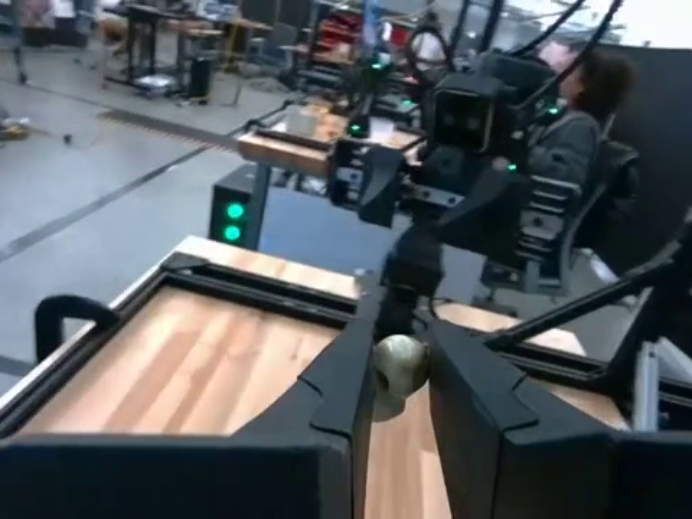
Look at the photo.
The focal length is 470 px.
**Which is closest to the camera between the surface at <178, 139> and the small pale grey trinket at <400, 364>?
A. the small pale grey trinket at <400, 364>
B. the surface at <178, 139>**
A. the small pale grey trinket at <400, 364>

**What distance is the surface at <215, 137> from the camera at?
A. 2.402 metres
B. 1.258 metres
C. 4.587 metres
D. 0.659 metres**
C. 4.587 metres

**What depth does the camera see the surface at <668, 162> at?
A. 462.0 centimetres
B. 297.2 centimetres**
B. 297.2 centimetres

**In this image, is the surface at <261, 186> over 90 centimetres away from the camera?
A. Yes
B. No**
A. Yes

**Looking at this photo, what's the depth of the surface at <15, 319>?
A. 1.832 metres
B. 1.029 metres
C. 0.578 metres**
A. 1.832 metres

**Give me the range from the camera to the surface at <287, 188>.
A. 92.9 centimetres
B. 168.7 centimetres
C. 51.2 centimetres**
B. 168.7 centimetres

